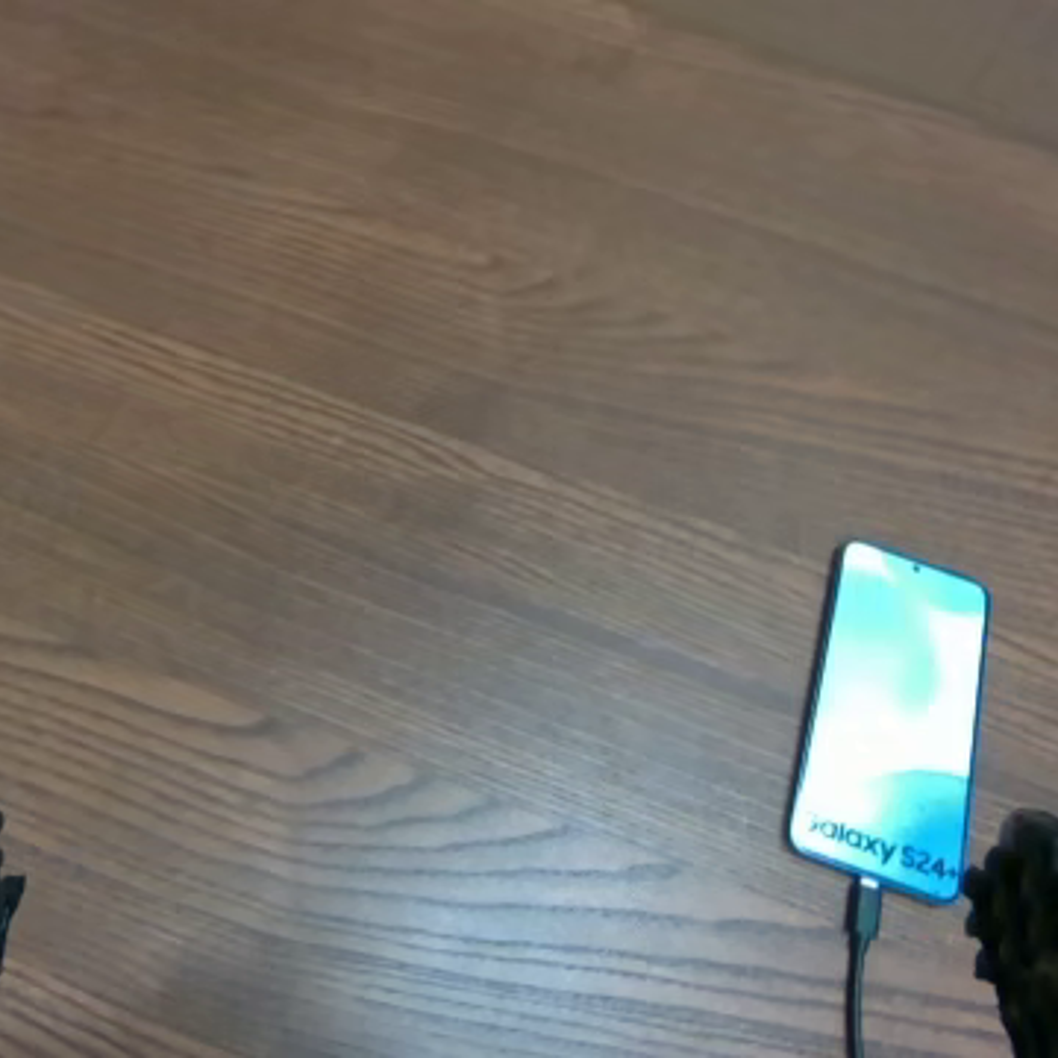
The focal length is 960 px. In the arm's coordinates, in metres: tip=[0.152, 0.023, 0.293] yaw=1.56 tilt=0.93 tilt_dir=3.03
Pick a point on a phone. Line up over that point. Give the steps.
Phone: at (886, 768)
Spot straight below the gripper: (344, 969)
Error right in the picture: about 0.234 m
Error up in the picture: about 0.085 m
Picture right, in the arm's axes = (cos(yaw), sin(yaw)) = (cos(1.56), sin(1.56)) = (0.011, 1.000)
Picture up, in the arm's axes = (-sin(yaw), cos(yaw)) = (-1.000, 0.011)
Move = error right * picture right + error up * picture up = 0.234 * (0.011, 1.000) + 0.085 * (-1.000, 0.011) = (-0.082, 0.235) m
Target = tip + move = (0.152, 0.023) + (-0.082, 0.235) = (0.070, 0.258) m
Distance to move = sqrt((-0.082)^2 + 0.235^2) = 0.249 m
Lined up before moving (within 0.02 m)? 0.249 >= 0.02, so no
